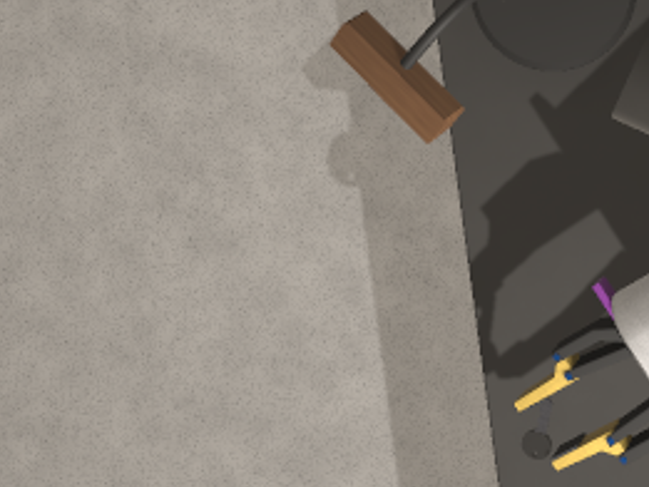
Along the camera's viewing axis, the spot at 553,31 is 100.6 cm out.
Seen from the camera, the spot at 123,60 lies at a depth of 185.0 cm.
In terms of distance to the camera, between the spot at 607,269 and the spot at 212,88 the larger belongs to the spot at 212,88.
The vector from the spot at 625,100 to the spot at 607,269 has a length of 47.2 cm.
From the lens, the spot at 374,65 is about 79.6 cm away.
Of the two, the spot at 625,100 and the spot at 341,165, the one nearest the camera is the spot at 625,100.
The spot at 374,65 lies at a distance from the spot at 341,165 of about 99.5 cm.
